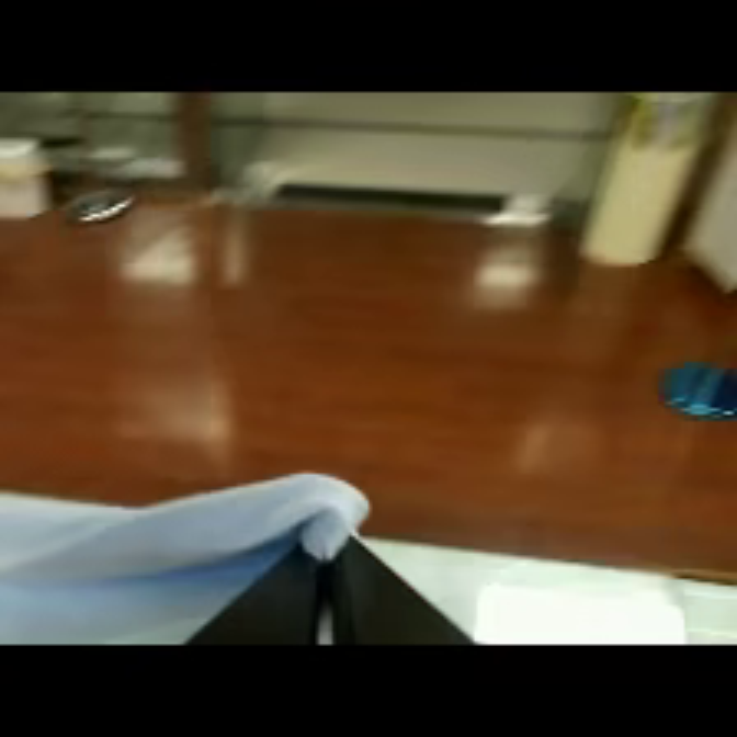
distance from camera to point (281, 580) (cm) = 16.1
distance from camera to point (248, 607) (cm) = 14.7
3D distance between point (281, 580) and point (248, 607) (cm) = 1.6
